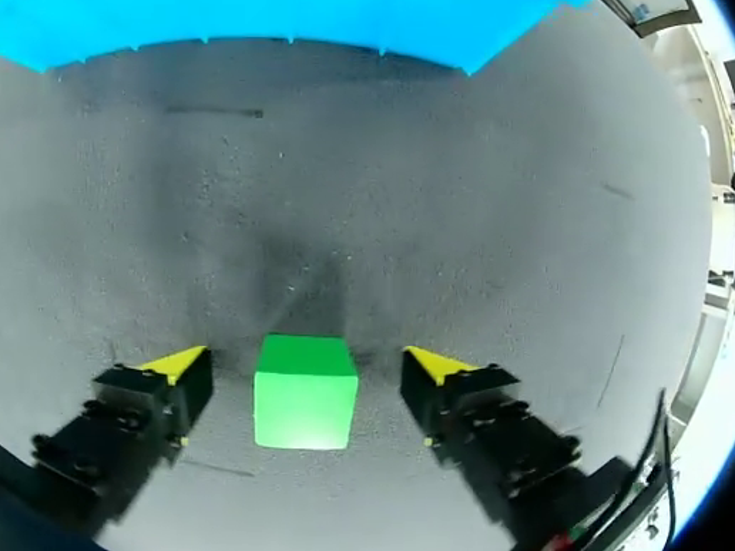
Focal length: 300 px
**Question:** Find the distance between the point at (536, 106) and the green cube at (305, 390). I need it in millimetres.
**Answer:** Roughly 139 millimetres.

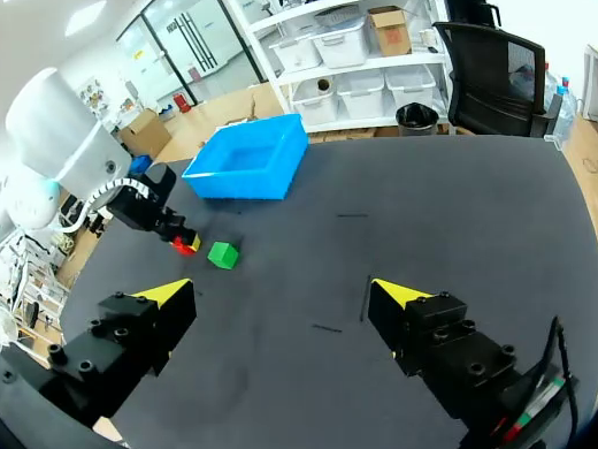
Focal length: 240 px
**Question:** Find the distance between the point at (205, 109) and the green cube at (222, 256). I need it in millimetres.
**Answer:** Roughly 3623 millimetres.

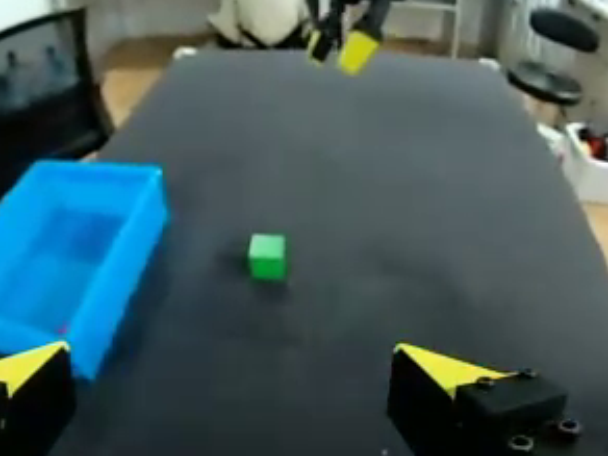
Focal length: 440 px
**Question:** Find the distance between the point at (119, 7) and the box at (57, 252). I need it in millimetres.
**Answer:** Roughly 3205 millimetres.

